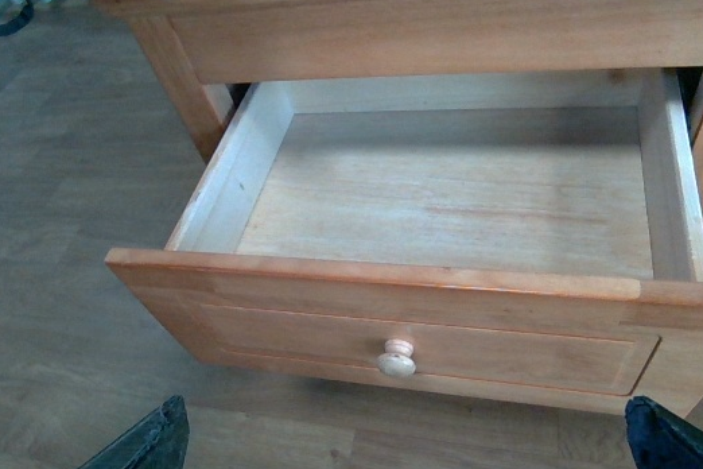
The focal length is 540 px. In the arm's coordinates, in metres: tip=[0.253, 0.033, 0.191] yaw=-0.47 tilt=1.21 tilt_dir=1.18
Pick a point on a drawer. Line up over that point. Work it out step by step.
Drawer: at (461, 189)
Going straight down, the gripper lands: below the picture
Error right in the picture ≈ 0.036 m
Error up in the picture ≈ 0.309 m
Picture right, in the arm's axes = (cos(yaw), sin(yaw)) = (cos(-0.47), sin(-0.47)) = (0.892, -0.453)
Picture up, in the arm's axes = (-sin(yaw), cos(yaw)) = (0.453, 0.892)
Move = error right * picture right + error up * picture up = 0.036 * (0.892, -0.453) + 0.309 * (0.453, 0.892) = (0.172, 0.259) m
Goal = tip + move = (0.253, 0.033) + (0.172, 0.259) = (0.425, 0.292) m
Length of the move = sqrt(0.172^2 + 0.259^2) = 0.311 m
Already lined up (within 0.02 m)? 0.311 >= 0.02, so no
